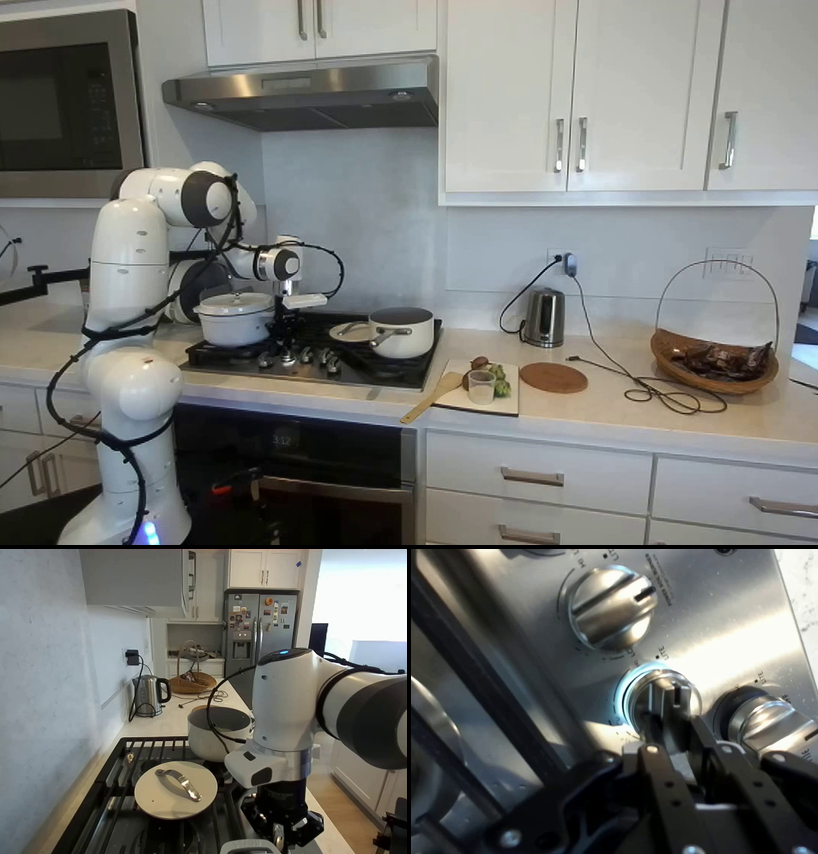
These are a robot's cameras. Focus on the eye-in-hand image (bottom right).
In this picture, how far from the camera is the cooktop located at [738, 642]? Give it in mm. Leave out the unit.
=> 187
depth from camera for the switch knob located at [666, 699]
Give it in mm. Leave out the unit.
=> 159
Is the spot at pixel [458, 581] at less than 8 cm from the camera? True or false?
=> false
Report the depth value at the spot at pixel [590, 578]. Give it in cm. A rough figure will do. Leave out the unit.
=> 15
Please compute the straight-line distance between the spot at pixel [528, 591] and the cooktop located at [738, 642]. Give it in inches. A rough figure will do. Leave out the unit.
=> 5
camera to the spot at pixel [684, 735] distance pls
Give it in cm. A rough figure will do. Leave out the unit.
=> 16
